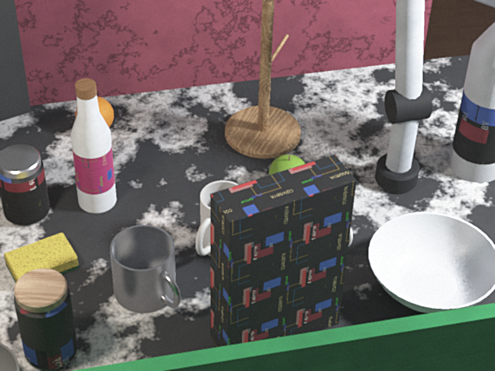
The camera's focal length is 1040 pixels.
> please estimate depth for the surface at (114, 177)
1.71 metres
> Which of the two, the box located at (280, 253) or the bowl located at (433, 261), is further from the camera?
the bowl
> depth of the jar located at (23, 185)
1.56 metres
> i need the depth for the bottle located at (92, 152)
1.56 metres
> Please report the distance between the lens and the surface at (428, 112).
1.60 metres
